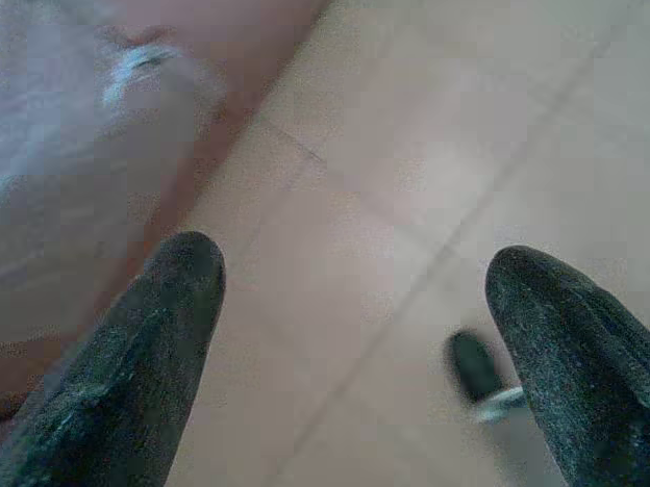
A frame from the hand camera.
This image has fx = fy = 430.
For this image, determine the depth of the spot at 324,36. In m, please.
about 0.775 metres

Find the distance between the spot at 152,442 and the camera. In m, please.
about 0.067 metres

how far is the spot at 324,36 from the spot at 413,314 in real life
In m, please.
about 0.526 metres

depth of the spot at 270,167
In m, please.
about 0.767 metres

Please give distance of the spot at 530,401 from the spot at 270,167. In m, please.
about 0.718 metres

In this picture, how far from the camera is the spot at 413,314? In m, please.
about 0.674 metres

